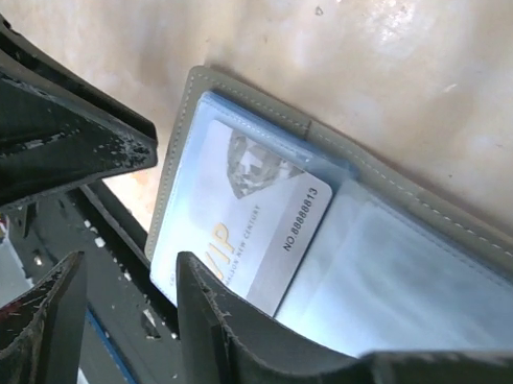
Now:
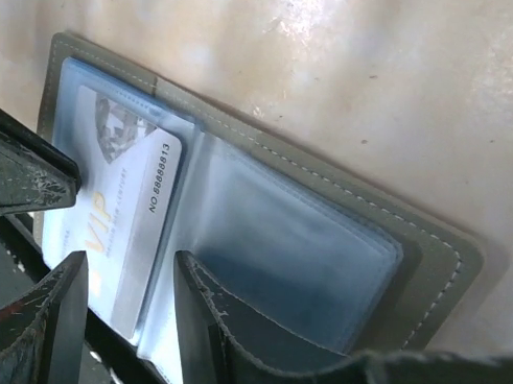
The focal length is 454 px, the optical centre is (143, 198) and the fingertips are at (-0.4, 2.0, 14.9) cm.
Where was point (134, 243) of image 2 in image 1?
[261, 277]
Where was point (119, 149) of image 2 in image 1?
[253, 187]
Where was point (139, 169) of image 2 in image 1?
[276, 208]
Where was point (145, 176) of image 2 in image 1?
[284, 216]
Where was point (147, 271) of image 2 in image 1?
[275, 304]
